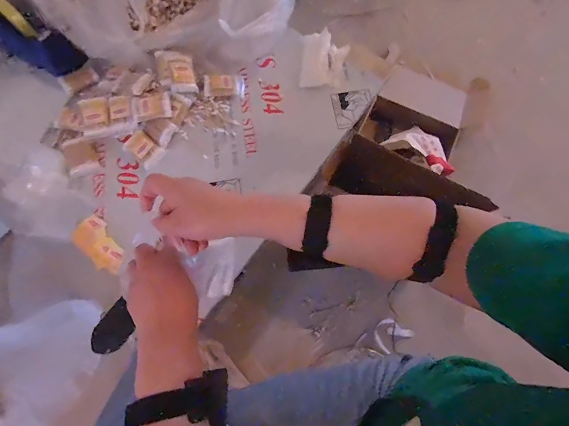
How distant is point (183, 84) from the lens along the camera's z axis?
2.145 ft

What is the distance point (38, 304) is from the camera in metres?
0.997

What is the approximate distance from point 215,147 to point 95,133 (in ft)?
0.792

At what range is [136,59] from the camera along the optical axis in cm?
68.5

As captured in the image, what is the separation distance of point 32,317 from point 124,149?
0.709m

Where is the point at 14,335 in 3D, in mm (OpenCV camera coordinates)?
(-807, 366, 965)

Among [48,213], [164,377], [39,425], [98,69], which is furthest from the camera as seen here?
[39,425]

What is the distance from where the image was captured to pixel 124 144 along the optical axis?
0.664 m

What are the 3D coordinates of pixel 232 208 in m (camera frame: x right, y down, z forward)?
(-0.058, -0.005, 0.357)

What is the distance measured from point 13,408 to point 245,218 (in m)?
1.079

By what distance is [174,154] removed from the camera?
0.674m

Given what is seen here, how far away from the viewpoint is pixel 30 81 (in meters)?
0.751

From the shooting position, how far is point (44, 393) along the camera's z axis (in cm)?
96.3

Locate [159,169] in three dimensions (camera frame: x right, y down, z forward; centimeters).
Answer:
(-25.4, -8.8, 65.7)

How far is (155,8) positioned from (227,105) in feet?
0.796

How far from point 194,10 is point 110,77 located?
0.234m

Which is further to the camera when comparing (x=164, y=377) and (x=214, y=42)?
(x=214, y=42)

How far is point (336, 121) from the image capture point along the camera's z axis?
70.5 centimetres

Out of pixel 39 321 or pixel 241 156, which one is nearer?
pixel 241 156

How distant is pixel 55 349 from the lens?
99.7 centimetres

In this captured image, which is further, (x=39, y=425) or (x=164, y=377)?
(x=39, y=425)

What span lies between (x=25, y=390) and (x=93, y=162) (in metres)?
0.780

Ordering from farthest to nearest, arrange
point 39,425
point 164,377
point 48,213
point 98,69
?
point 39,425 > point 98,69 > point 48,213 > point 164,377
